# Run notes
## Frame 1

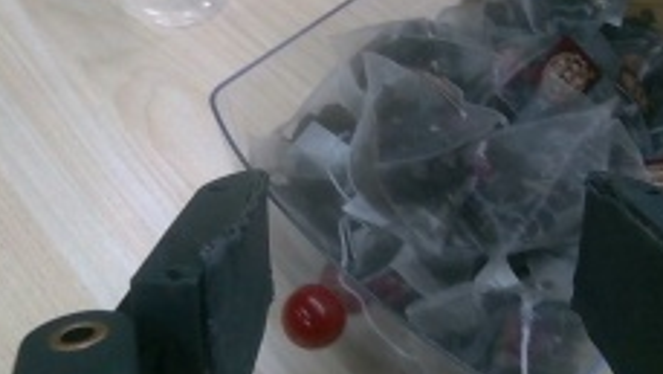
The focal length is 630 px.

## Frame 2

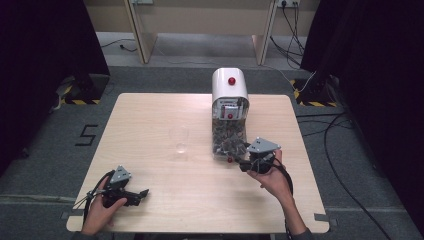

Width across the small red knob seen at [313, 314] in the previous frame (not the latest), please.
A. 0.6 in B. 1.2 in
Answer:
A
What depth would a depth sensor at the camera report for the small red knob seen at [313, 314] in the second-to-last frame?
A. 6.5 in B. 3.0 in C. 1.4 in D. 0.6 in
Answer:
A
